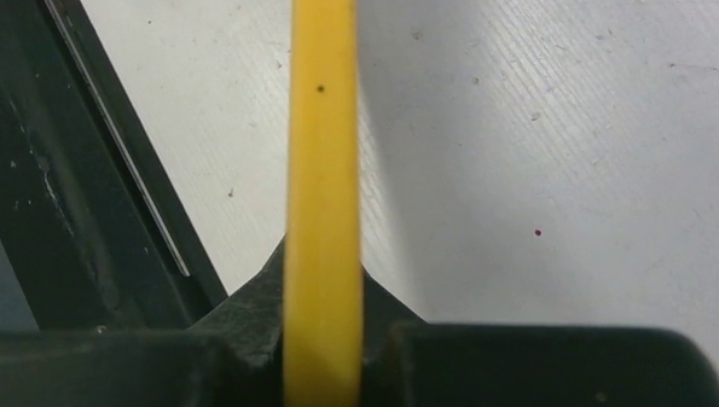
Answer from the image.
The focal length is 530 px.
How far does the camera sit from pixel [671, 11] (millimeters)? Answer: 267 millimeters
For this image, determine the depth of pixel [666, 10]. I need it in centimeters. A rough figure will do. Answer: 27 centimeters
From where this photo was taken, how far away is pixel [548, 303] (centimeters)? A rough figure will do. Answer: 29 centimeters
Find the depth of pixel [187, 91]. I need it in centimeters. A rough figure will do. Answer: 35 centimeters
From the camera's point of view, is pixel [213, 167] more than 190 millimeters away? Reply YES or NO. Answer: YES
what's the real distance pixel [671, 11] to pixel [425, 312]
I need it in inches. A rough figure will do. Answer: 8 inches
